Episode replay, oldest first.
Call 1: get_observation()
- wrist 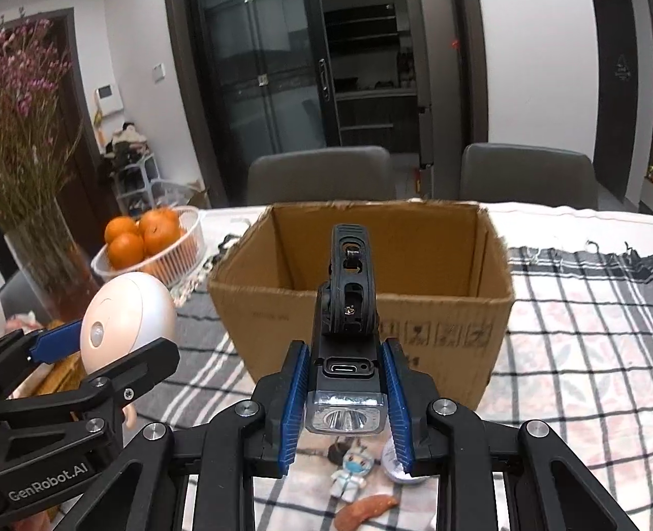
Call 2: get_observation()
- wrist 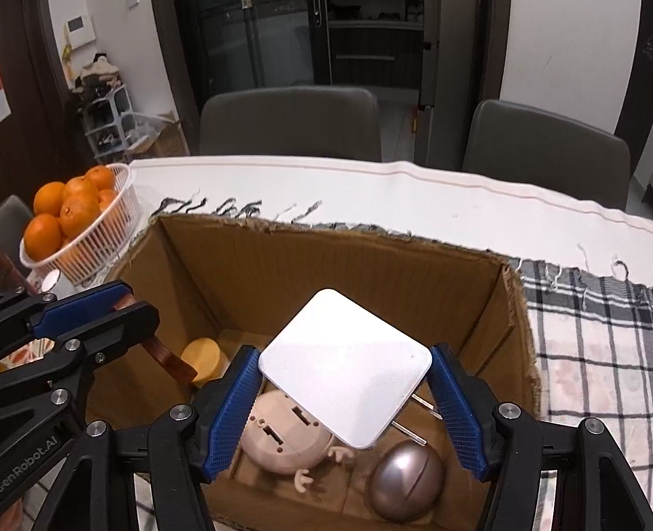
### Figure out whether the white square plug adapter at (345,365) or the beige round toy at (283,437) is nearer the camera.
The white square plug adapter is closer to the camera.

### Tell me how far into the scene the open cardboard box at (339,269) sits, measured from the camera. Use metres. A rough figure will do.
Depth: 0.19 m.

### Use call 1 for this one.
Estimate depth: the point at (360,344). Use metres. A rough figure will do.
0.11 m from the camera.

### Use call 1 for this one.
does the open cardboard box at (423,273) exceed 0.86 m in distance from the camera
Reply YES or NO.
NO

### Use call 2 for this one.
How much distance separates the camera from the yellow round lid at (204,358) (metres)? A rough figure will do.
About 0.23 m from the camera.

